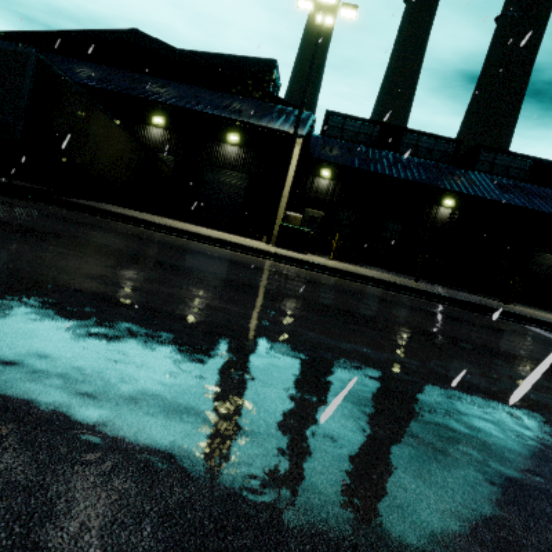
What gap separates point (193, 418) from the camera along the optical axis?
249 cm

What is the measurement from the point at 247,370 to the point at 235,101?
1011 inches

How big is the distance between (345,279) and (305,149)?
1559cm

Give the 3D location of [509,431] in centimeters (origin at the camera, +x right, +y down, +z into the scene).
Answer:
(197, 133, 379)

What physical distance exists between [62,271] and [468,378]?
5.14 m

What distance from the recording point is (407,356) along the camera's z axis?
18.6 feet

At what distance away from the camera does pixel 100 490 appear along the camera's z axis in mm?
1671

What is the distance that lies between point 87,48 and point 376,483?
33.1 m

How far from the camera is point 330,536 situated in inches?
70.5

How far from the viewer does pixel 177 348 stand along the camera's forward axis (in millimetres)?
3657

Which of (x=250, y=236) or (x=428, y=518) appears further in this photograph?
(x=250, y=236)

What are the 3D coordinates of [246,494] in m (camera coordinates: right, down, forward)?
(-0.14, 1.00, 1.91)

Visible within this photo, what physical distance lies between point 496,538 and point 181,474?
1553mm

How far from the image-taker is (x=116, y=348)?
328cm

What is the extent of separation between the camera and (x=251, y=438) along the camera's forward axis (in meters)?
2.45

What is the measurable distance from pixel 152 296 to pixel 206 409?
2.97m

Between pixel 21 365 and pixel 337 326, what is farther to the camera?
pixel 337 326

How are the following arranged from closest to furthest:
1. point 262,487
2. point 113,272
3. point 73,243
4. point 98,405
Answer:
point 262,487 → point 98,405 → point 113,272 → point 73,243

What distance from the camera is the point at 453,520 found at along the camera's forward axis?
217cm

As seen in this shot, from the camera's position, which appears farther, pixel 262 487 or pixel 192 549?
pixel 262 487

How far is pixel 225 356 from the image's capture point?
3.77 metres

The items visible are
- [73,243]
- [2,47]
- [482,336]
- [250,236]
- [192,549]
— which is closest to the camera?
[192,549]

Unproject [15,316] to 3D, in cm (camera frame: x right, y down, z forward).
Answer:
(-210, 33, 339)
